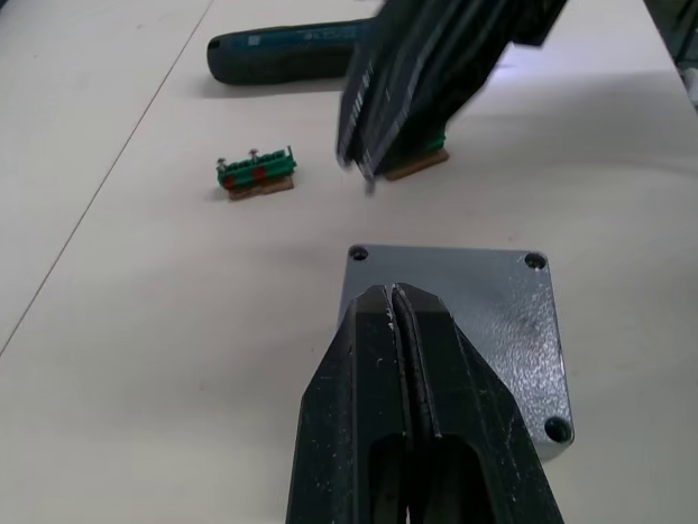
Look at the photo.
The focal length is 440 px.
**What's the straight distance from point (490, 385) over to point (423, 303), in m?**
0.019 m

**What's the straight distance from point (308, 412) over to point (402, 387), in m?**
0.014 m

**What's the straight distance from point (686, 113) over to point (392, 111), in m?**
0.289 m

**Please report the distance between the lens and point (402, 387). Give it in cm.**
6.4 cm

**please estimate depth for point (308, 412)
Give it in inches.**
2.4 in

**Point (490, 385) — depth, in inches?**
2.5 in

